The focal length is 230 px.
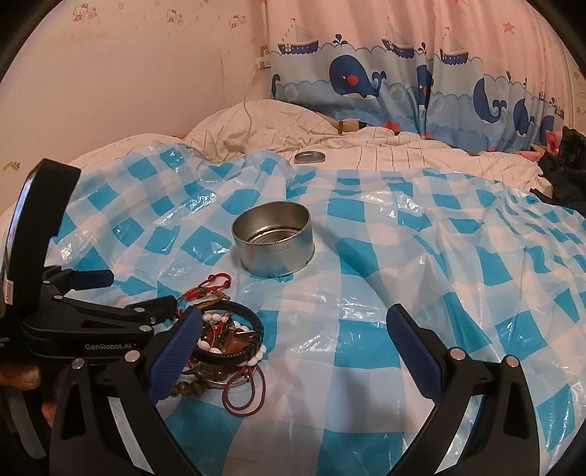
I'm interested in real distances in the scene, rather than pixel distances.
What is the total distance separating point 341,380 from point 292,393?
0.04m

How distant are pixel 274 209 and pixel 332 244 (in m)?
0.10

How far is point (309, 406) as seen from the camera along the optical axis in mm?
124

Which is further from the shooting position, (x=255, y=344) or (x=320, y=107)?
(x=320, y=107)

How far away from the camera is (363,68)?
765mm

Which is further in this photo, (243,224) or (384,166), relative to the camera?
(384,166)

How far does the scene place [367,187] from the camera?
0.45 meters

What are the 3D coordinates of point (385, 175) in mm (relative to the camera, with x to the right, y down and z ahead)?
(233, -178, 522)

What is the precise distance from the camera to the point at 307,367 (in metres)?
0.15

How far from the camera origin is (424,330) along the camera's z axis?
7.9 cm

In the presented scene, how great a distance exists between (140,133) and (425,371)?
982 mm

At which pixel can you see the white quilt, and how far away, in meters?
[366,154], 0.696 meters

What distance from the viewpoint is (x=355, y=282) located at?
0.23m

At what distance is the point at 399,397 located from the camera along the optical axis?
0.12m

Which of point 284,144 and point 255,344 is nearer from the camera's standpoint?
point 255,344

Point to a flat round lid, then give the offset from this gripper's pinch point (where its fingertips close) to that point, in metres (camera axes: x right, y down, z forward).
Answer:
[310, 157], offset (0.050, -0.323, 0.568)

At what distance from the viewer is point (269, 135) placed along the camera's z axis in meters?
0.84

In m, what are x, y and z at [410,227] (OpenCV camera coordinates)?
(0.163, -0.025, 0.285)

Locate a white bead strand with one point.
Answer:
(215, 349)

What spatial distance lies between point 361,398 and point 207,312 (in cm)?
15.6
